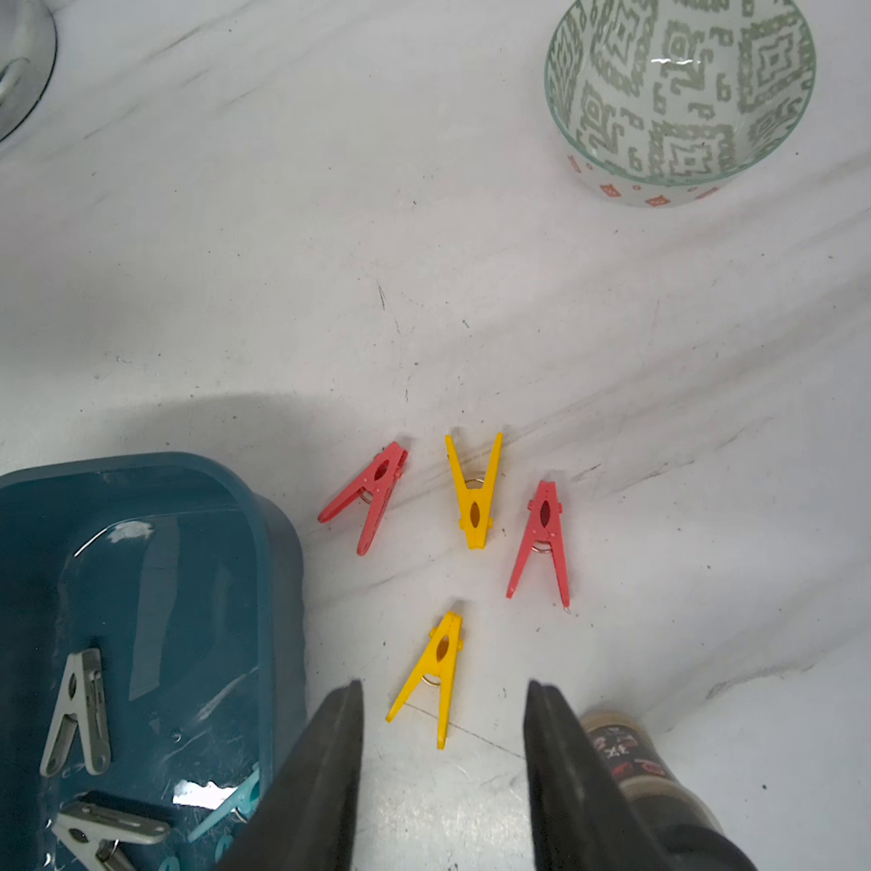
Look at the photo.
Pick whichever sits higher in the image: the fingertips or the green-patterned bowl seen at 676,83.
In the image, the green-patterned bowl seen at 676,83 appears higher than the fingertips.
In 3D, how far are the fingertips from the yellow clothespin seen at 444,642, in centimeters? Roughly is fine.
The yellow clothespin seen at 444,642 is 15 centimeters away.
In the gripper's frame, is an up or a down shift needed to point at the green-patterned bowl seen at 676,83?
To aim directly at the green-patterned bowl seen at 676,83, the end effector must shift, in its own frame, up.
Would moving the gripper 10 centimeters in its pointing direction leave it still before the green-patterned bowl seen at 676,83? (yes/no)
Yes
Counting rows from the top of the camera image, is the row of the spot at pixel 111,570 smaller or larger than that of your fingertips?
The row number is smaller for the spot at pixel 111,570.
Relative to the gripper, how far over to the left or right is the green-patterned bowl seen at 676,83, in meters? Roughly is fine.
0.13 meters right to line up with the green-patterned bowl seen at 676,83.
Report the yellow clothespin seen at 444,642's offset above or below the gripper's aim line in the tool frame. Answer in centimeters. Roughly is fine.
The up/down offset of the yellow clothespin seen at 444,642 from the tool axis, in gripper coordinates, is 10 centimeters down.
